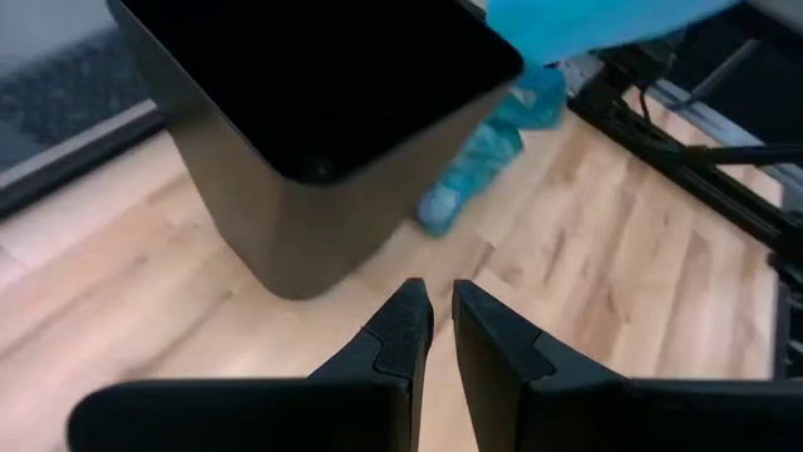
Distance from the fingertips to the black bin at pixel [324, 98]: 14 in.
